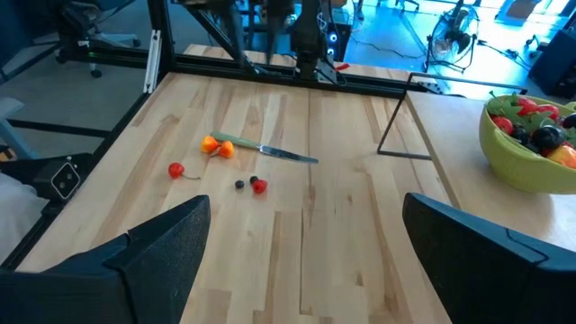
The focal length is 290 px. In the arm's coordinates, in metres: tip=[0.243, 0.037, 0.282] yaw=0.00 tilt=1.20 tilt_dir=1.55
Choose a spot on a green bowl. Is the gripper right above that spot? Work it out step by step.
Green bowl: pixel (533, 174)
Going straight down, the gripper lands: below the image
Offset right in the image ~ 0.252 m
Offset up in the image ~ 0.146 m
Image right, in the arm's axes = (cos(yaw), sin(yaw)) = (cos(0.00), sin(0.00)) = (1.000, 0.000)
Image up, in the arm's axes = (-sin(yaw), cos(yaw)) = (0.000, 1.000)
Move = offset right * image right + offset up * image up = 0.252 * (1.000, 0.000) + 0.146 * (0.000, 1.000) = (0.252, 0.146) m
Goal = tip + move = (0.243, 0.037) + (0.252, 0.146) = (0.495, 0.183) m
Distance to move = sqrt(0.252**2 + 0.146**2) = 0.291 m
Lined up (within 0.02 m)? 0.291 >= 0.02, so no
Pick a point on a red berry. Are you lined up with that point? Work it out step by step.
Red berry: pixel (258, 185)
Going straight down, the gripper lands: below the image
Offset right in the image ~ -0.042 m
Offset up in the image ~ 0.270 m
Image right, in the arm's axes = (cos(yaw), sin(yaw)) = (cos(0.00), sin(0.00)) = (1.000, 0.000)
Image up, in the arm's axes = (-sin(yaw), cos(yaw)) = (0.000, 1.000)
Move = offset right * image right + offset up * image up = -0.042 * (1.000, 0.000) + 0.270 * (0.000, 1.000) = (-0.042, 0.270) m
Goal = tip + move = (0.243, 0.037) + (-0.042, 0.270) = (0.201, 0.307) m
Distance to move = sqrt((-0.042)**2 + 0.270**2) = 0.273 m
Lined up (within 0.02 m)? 0.273 >= 0.02, so no
